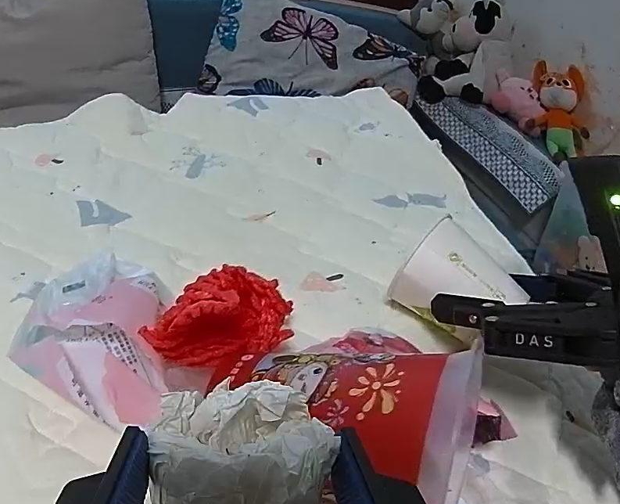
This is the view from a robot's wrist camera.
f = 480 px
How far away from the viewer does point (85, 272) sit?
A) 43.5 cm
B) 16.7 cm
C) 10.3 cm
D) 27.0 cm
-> D) 27.0 cm
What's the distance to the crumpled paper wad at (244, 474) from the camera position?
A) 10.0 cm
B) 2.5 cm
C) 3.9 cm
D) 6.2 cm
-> A) 10.0 cm
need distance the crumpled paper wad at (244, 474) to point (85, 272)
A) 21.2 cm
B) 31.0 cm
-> A) 21.2 cm
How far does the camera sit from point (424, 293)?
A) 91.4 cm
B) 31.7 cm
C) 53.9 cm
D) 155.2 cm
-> B) 31.7 cm
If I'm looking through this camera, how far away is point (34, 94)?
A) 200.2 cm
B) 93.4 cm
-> B) 93.4 cm
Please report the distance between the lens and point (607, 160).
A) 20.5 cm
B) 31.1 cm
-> A) 20.5 cm
